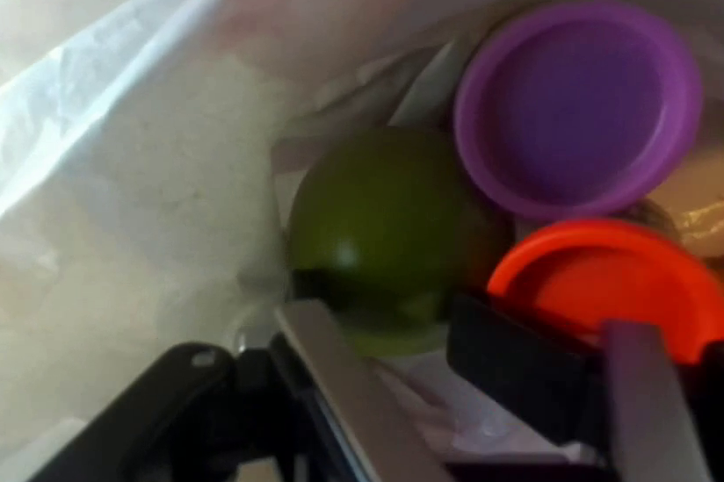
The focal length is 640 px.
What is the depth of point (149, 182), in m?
0.134
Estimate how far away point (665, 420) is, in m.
0.093
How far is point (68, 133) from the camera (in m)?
0.124
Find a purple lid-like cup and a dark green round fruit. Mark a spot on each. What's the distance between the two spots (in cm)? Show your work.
Purple lid-like cup: pixel (574, 110), depth: about 13.8 cm
Dark green round fruit: pixel (385, 205), depth: about 15.0 cm
Offset in the image plane: about 4.3 cm
Depth offset = 15.0 - 13.8 = 1.2 cm
Total distance = sqrt(offset in the image plane^2 + depth offset^2) = sqrt(4.3^2 + 1.2^2) = 4.5 cm
